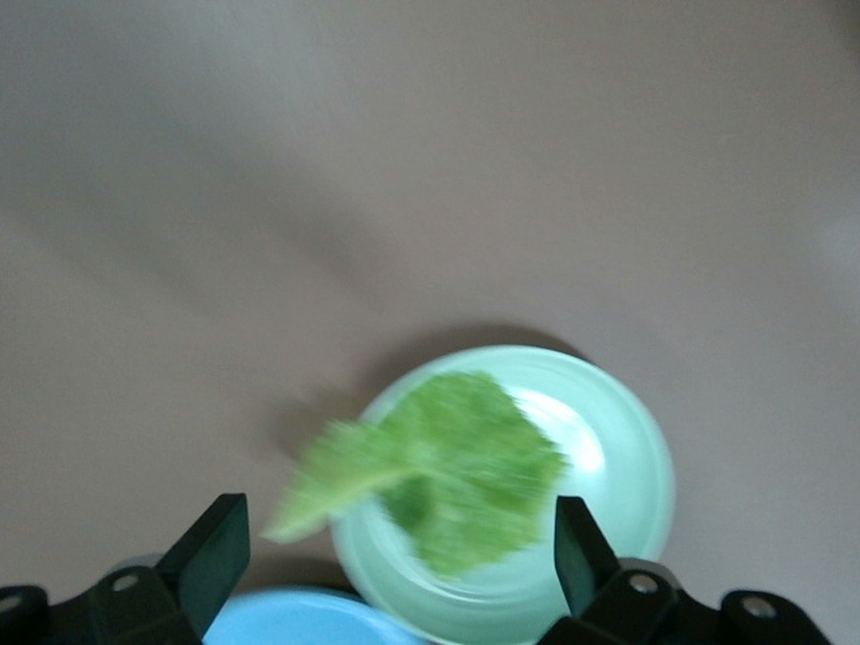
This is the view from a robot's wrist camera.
gripper moves left: farther from the lettuce?
(A) No
(B) Yes
Answer:
(B) Yes
Is the plate at column 505, row 601 to the left of the fingers?
(A) No
(B) Yes
Answer:
(A) No
For the plate at column 505, row 601 to reach the lettuce, which vertical direction in the image does it need to move?
(A) up
(B) down
Answer:
(A) up
Would the fingertips move past the lettuce with the gripper advancing 10 in?
(A) No
(B) Yes
Answer:
(B) Yes
